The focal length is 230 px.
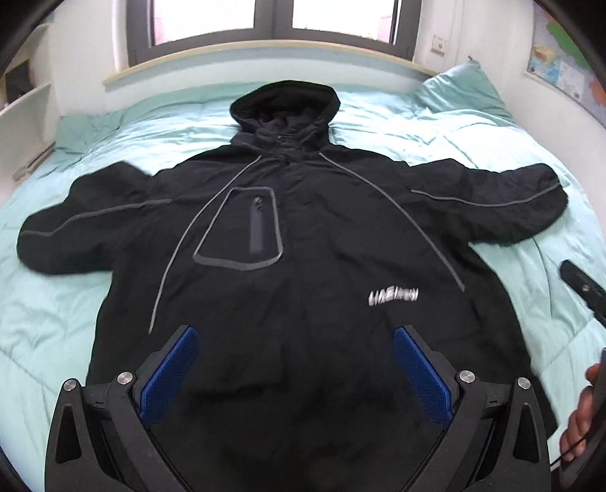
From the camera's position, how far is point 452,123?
1.786ft

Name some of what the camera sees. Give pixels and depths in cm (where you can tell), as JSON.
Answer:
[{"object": "mint green bed", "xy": [57, 325]}, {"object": "window", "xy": [273, 22]}, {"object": "wooden sill", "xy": [264, 45]}, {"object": "map", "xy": [560, 68]}, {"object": "large black hooded jacket", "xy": [303, 235], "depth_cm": 28.8}]

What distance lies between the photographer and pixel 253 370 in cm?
18.1

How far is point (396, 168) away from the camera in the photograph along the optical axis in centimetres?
42.2

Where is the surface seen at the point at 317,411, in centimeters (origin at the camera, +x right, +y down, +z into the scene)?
(1.3, 12.5, 16.2)

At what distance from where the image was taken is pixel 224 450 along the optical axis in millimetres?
131

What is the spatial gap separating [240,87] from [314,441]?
2.892 feet

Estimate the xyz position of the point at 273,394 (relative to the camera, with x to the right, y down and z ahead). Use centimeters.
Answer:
(-2.3, 11.2, 16.9)

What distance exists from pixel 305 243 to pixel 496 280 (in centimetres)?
28.1

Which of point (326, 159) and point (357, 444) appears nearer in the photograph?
point (357, 444)

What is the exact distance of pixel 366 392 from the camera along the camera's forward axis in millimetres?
175

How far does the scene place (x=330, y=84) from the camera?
661 mm

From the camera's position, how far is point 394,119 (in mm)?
613

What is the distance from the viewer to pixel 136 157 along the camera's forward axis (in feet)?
1.350

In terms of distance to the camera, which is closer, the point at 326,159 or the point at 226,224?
the point at 226,224

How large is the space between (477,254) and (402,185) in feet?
0.596

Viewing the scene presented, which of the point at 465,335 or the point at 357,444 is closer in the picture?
the point at 357,444

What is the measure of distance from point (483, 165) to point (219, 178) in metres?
0.610
